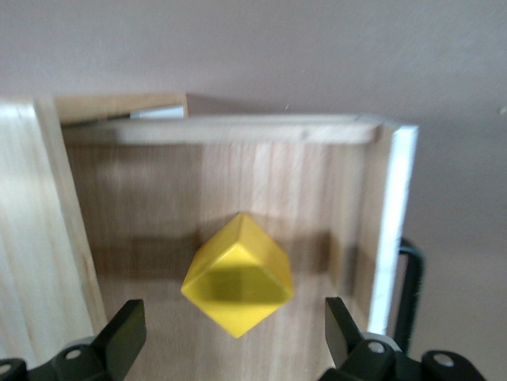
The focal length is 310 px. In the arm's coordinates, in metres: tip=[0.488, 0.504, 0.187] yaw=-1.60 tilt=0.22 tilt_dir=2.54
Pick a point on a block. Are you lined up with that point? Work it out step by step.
Block: pixel (237, 273)
Spot straight below the gripper: (238, 293)
Error right in the image: about 0.001 m
Error up in the image: about 0.013 m
Image right, in the arm's axes = (cos(yaw), sin(yaw)) = (cos(-1.60), sin(-1.60)) = (-0.029, -1.000)
Image up, in the arm's axes = (-sin(yaw), cos(yaw)) = (1.000, -0.029)
Move = error right * image right + error up * image up = 0.001 * (-0.029, -1.000) + 0.013 * (1.000, -0.029) = (0.013, -0.001) m
Goal = tip + move = (0.488, 0.504) + (0.013, -0.001) = (0.501, 0.503) m
Distance to move = sqrt(0.013^2 + (-0.001)^2) = 0.013 m
Lined up (within 0.02 m)? 0.013 < 0.02, so yes
